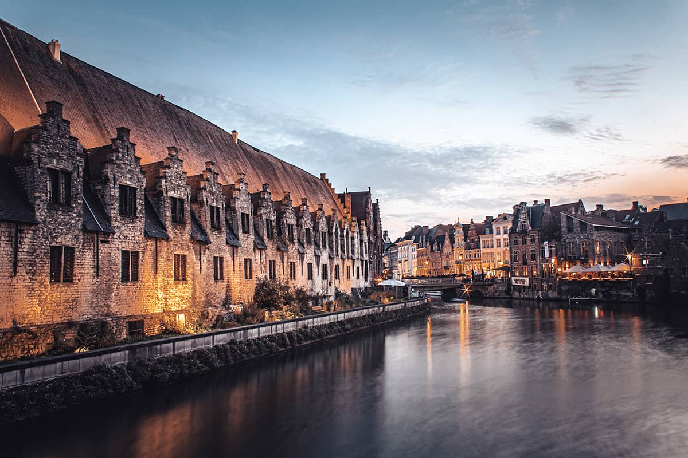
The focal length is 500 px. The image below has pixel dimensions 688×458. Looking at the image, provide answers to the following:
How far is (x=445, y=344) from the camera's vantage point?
1276 inches

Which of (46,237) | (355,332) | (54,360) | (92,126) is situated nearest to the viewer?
(54,360)

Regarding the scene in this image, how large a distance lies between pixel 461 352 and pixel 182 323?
52.6 ft

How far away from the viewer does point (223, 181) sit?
33625 mm

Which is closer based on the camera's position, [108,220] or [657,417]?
[657,417]

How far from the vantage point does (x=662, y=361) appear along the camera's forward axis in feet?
81.8

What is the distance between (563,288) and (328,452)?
6367 centimetres

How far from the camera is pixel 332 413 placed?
55.8 ft

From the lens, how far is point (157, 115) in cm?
3177

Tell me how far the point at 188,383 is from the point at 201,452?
673 cm

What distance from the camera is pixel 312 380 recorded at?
838 inches

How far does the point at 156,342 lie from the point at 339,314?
55.5 ft

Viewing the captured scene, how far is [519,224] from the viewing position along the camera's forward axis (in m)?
78.6

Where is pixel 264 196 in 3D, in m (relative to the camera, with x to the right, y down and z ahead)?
(-5.39, -2.22, 33.47)

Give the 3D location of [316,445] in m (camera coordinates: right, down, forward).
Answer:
(-0.78, 6.05, 13.88)

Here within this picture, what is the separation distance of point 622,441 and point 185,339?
1576 cm

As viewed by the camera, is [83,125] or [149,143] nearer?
[83,125]

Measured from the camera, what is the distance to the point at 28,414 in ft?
46.0

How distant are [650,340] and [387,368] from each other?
18656 millimetres

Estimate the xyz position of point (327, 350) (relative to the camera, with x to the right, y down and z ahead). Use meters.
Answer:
(-0.97, 6.98, 28.47)

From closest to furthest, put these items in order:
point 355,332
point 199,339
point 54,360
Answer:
point 54,360 < point 199,339 < point 355,332

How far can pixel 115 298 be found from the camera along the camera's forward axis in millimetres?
20453
